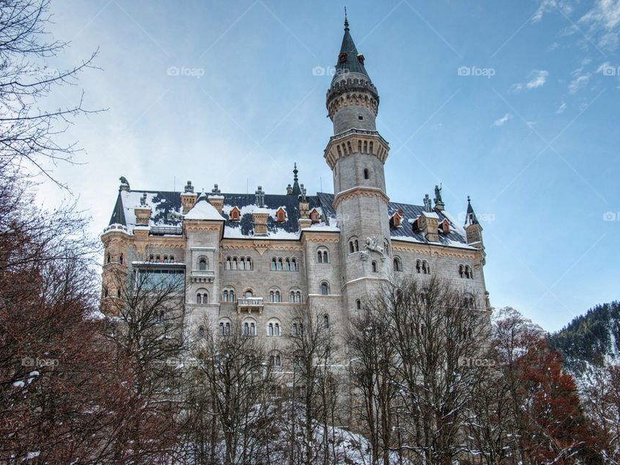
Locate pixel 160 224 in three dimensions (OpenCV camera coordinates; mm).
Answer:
(-14877, -832, 63447)

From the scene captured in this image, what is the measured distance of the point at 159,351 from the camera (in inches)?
1194

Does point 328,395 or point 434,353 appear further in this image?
point 328,395

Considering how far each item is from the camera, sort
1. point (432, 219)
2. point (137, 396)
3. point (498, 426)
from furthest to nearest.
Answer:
1. point (432, 219)
2. point (498, 426)
3. point (137, 396)

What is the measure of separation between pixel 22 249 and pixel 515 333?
48.7 meters

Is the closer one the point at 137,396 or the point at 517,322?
the point at 137,396

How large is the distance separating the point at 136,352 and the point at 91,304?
298 cm

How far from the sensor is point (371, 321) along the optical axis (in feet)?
141

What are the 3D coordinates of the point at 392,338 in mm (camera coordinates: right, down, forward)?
(5062, 6559, 39166)

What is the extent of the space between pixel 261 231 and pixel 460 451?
3846cm

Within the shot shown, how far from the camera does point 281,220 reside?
67036 millimetres

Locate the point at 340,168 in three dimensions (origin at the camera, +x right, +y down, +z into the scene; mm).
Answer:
(3091, -6432, 64345)

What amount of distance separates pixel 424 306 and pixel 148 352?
819 inches

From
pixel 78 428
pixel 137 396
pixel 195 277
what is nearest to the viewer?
pixel 78 428

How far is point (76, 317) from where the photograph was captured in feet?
57.2

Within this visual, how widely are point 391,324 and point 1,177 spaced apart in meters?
35.8

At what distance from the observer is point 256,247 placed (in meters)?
63.5

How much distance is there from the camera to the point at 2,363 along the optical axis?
13431 mm

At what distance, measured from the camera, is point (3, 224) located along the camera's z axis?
1179cm

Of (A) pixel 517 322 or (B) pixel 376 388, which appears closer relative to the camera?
(B) pixel 376 388

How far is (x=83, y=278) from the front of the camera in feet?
80.1

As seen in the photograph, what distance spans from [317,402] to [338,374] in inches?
286

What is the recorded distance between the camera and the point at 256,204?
226 feet
